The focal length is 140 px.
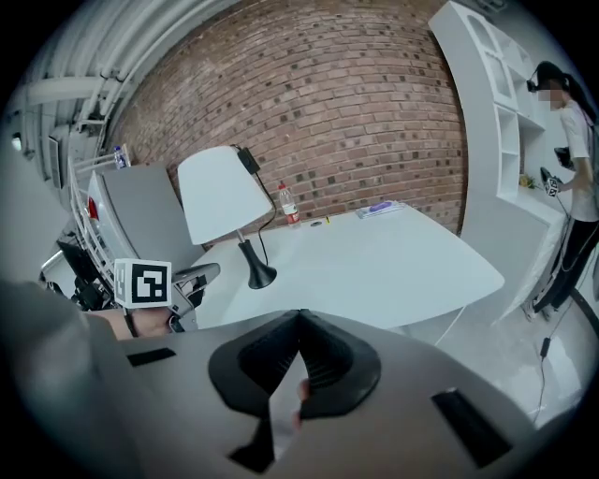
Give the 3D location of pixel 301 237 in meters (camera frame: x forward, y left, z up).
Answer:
(0.620, -0.008, 0.016)

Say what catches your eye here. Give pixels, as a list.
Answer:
- person (581, 140)

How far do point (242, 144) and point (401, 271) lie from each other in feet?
3.22

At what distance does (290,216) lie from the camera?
680 millimetres

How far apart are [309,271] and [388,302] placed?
22.2 centimetres

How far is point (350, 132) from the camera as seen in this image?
62.9 centimetres

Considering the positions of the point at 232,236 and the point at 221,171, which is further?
the point at 232,236

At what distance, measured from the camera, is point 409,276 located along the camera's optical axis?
0.27m

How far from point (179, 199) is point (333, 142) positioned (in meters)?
1.23

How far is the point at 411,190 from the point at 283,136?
2.715 ft

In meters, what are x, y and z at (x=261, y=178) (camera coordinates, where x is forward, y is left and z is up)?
(0.820, 0.238, 0.388)

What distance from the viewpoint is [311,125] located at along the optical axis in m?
0.64

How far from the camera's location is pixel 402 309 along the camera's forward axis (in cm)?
22.0

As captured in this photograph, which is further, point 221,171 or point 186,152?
point 186,152

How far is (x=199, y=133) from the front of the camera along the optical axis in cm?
70.0

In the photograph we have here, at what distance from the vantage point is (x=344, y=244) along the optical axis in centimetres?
46.9

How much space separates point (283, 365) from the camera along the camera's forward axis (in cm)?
8.1

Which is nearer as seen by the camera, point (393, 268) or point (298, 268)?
point (393, 268)
